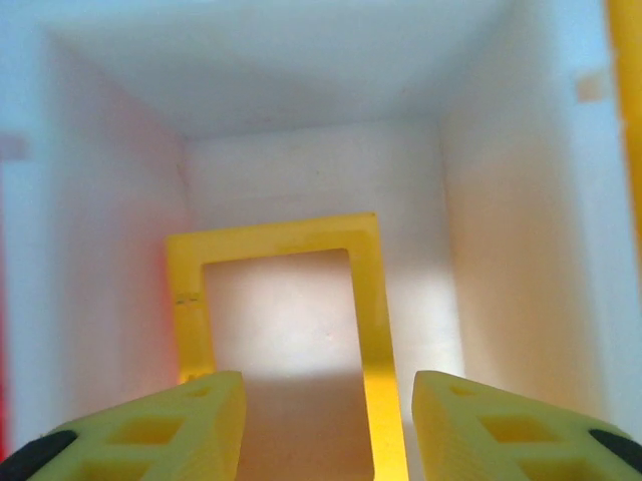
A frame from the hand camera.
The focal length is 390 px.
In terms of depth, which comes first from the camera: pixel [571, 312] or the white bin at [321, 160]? pixel [571, 312]
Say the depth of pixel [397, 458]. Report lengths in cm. 11.2 cm
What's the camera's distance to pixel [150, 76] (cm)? 10.5 cm
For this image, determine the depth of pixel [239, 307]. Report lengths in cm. 14.6 cm
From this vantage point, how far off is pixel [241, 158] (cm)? 15.1 cm
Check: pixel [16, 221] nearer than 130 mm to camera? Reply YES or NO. YES
